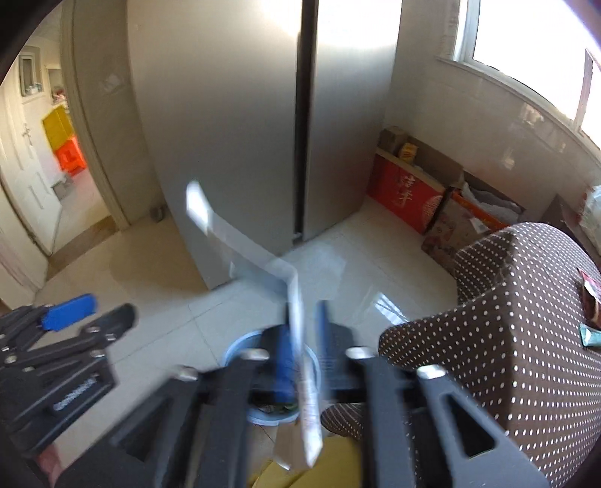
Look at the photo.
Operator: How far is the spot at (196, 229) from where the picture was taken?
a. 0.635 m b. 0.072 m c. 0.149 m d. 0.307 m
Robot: a
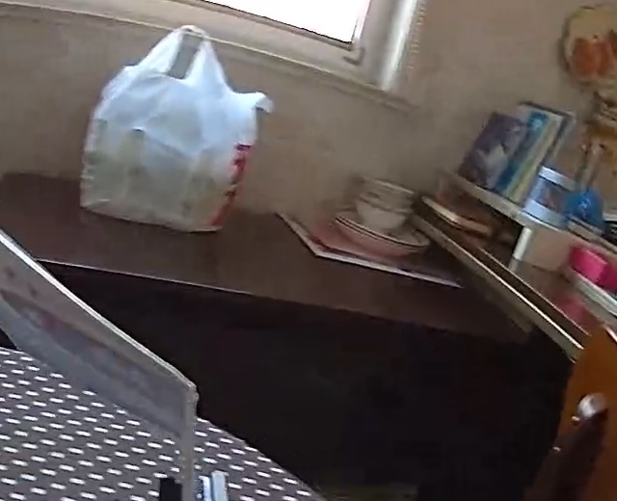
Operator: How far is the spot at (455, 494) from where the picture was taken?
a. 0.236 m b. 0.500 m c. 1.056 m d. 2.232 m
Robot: c
